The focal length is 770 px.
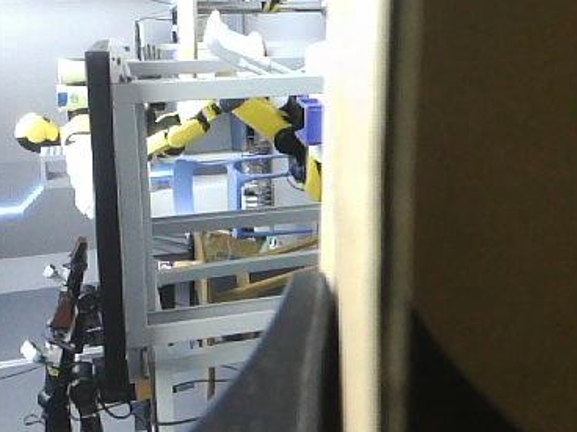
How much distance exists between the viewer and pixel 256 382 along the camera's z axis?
87 millimetres

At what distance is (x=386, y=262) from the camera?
10.4 cm

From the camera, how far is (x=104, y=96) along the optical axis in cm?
66.8

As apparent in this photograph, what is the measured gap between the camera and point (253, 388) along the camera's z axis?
8.6 centimetres

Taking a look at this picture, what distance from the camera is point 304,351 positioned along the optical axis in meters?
0.093

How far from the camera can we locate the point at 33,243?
3.941 m
